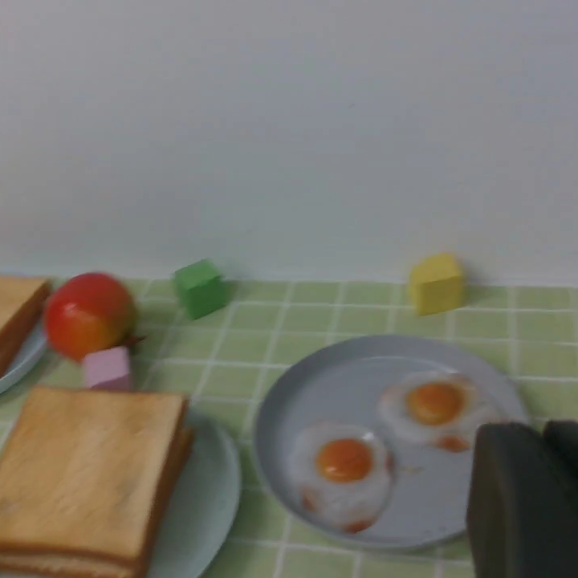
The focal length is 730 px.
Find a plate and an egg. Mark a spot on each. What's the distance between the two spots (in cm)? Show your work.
Plate: pixel (199, 516), depth ≈ 49.1 cm
Egg: pixel (339, 460), depth ≈ 49.6 cm
Difference in the image plane ≈ 10.2 cm
Depth difference = 49.6 − 49.1 = 0.5 cm
Straight-line distance = √(difference in the image plane² + depth difference²) = √(10.2² + 0.5²) = 10.2 cm
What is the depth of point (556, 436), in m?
0.10
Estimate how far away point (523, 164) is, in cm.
56.3
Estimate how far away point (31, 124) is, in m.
0.65
